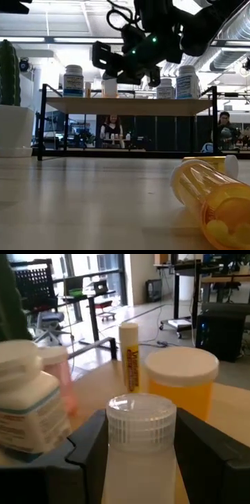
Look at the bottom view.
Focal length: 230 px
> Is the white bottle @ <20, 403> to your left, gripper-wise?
Yes.
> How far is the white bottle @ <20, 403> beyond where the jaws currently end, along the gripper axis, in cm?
Roughly 1.7 centimetres.
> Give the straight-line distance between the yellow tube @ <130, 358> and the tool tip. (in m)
Roughly 0.103 metres.
